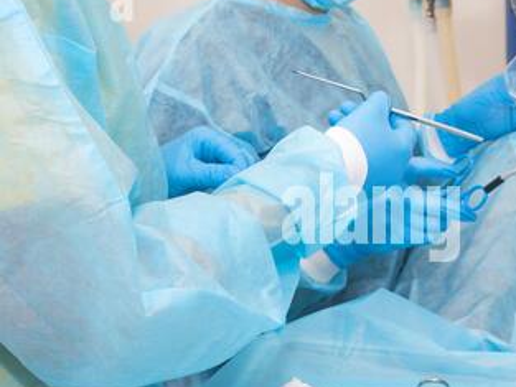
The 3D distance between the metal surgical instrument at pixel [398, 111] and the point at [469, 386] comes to 0.38 m.
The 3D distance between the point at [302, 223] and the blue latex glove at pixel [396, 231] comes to 0.29 m.
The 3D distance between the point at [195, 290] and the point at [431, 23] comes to 1.18 m.
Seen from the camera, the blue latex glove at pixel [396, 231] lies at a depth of 1.41 m.
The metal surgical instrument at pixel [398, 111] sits 1.43 m from the camera.
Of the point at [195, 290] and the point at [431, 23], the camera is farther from the point at [431, 23].
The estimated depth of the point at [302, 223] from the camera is 1.14 m.
